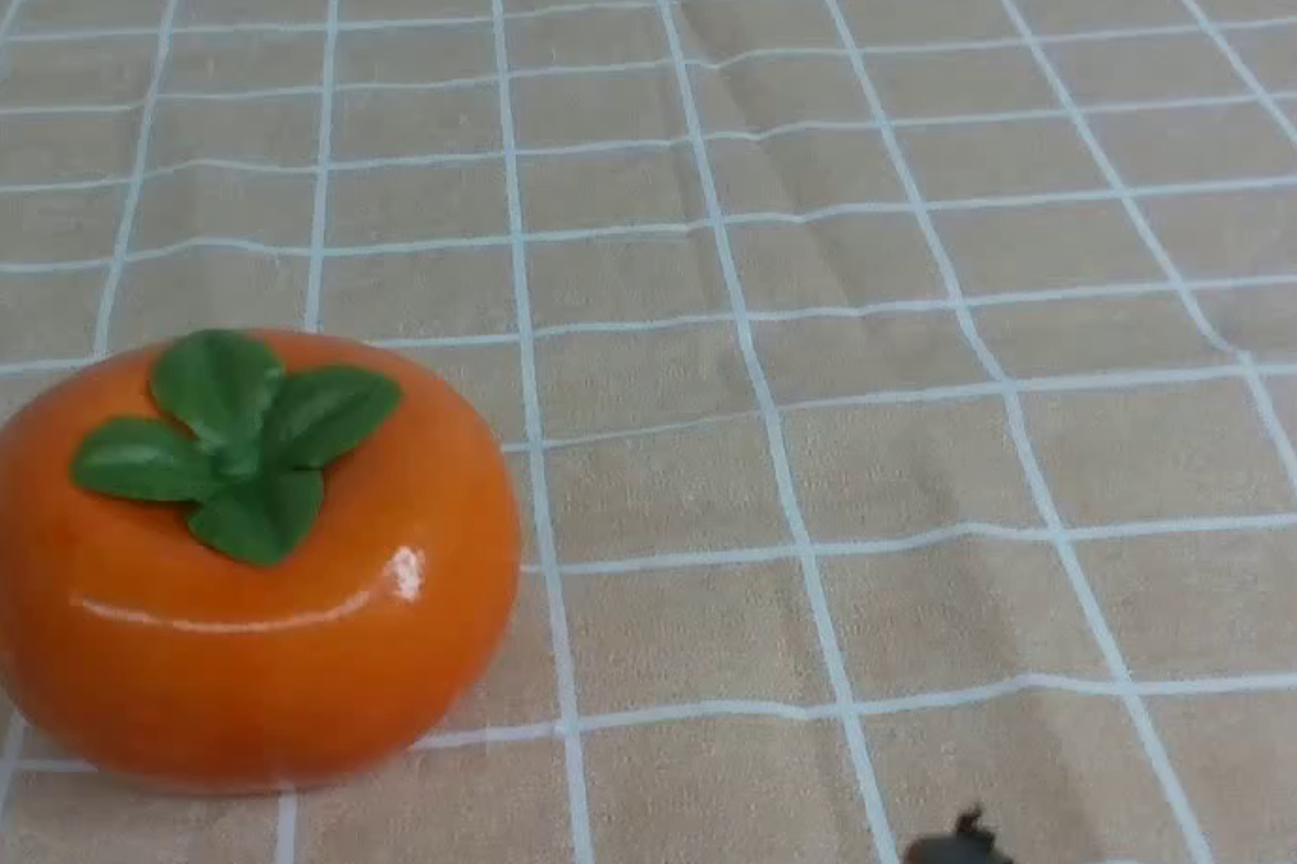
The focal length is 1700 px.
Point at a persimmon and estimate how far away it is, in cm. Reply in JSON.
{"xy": [243, 593], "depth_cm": 25.2}
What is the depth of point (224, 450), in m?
0.269
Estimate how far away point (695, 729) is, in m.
0.294
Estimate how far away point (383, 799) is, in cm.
28.6
